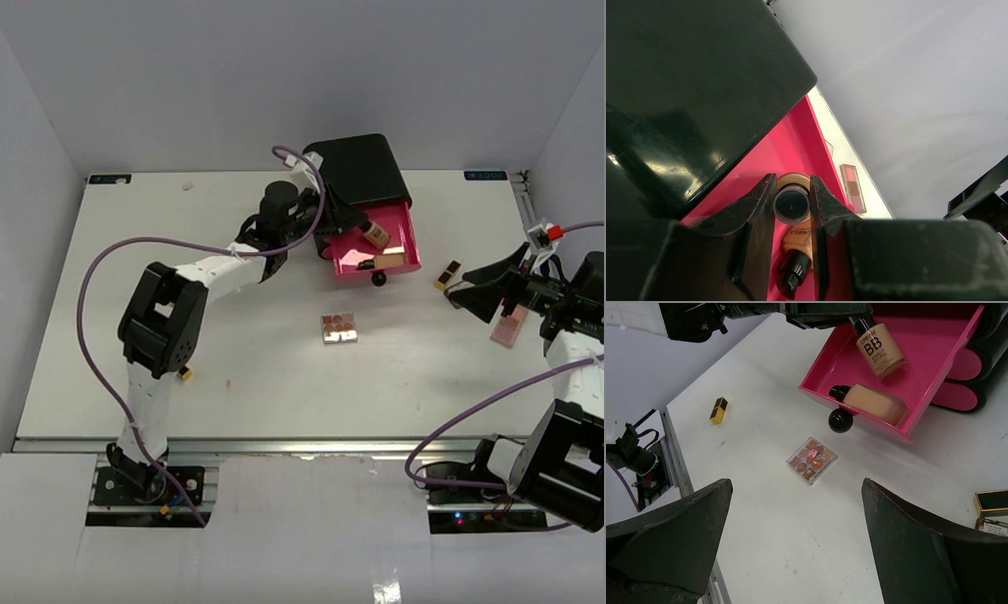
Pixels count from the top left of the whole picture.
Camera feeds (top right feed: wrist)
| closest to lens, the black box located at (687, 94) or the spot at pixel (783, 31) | the black box located at (687, 94) |
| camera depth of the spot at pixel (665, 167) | 9.7 cm |
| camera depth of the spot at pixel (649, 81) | 10.3 cm |
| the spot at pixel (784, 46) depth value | 18.8 cm |
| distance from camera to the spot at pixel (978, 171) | 54.8 cm |
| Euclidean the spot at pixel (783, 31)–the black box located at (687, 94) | 11.6 cm |
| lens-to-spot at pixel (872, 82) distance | 57.4 cm |
